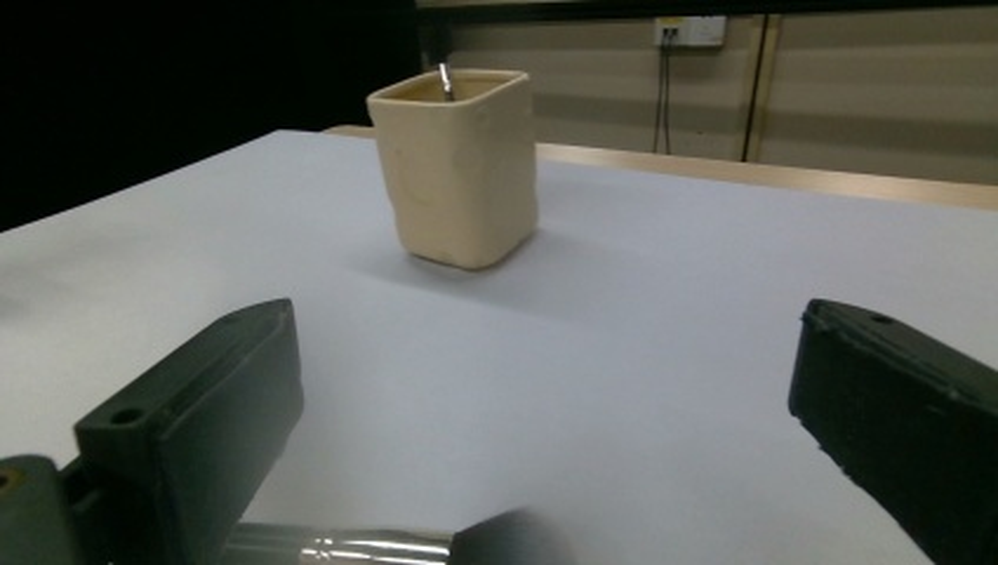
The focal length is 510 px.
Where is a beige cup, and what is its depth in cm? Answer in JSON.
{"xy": [455, 147], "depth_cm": 28.1}
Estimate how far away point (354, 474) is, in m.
0.21
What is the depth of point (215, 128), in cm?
104.4
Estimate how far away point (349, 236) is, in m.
0.40
